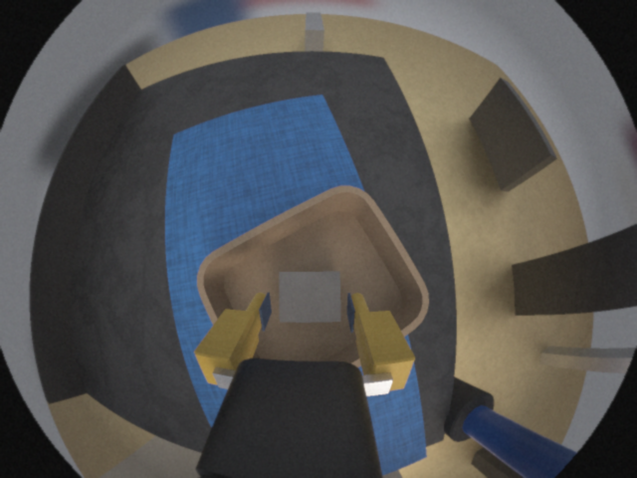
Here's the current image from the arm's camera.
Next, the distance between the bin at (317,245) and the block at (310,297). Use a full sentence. Going straight from the bin at (317,245) to the block at (310,297) covers 65 mm.
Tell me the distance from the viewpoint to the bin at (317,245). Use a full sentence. Looking through the camera, the bin at (317,245) is about 236 mm away.
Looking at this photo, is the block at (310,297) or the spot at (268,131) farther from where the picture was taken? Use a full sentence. Ranking the block at (310,297) and the spot at (268,131) by depth, the farther comes out as the spot at (268,131).
